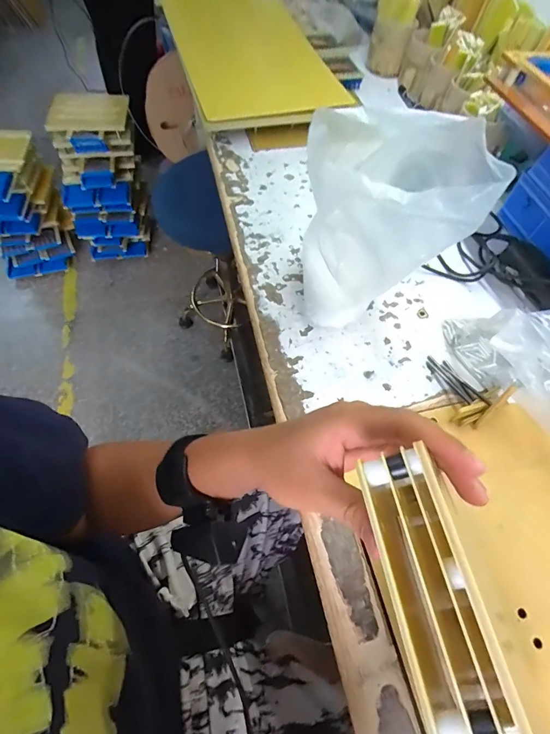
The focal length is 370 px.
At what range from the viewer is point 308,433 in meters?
0.22

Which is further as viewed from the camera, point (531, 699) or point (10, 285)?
point (10, 285)

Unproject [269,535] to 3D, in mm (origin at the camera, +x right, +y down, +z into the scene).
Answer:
(-7, 243, 532)

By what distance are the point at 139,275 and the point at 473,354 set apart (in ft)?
4.65

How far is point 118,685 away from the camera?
28.7cm

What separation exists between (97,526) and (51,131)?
4.585 ft

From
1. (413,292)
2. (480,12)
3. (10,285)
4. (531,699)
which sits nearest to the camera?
(531,699)

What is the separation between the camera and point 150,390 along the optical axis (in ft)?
4.41

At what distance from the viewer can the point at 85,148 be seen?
1239 mm

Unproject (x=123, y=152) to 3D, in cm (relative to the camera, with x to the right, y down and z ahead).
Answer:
(-55.4, -78.3, 134.6)

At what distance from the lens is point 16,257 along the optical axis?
4.651ft

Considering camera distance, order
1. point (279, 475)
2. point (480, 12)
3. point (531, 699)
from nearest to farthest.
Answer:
point (279, 475), point (531, 699), point (480, 12)

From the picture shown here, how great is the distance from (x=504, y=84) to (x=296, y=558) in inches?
38.99

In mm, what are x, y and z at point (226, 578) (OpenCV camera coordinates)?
(-63, 275, 480)

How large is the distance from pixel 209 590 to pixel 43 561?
0.26m

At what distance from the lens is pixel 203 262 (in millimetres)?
1532

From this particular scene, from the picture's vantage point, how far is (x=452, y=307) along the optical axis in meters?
0.55

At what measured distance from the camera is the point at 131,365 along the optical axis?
4.408 feet

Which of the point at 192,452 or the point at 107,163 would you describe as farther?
the point at 107,163

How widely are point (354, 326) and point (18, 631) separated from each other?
1.502 feet

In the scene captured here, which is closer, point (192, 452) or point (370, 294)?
point (192, 452)

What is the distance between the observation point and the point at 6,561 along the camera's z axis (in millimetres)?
216
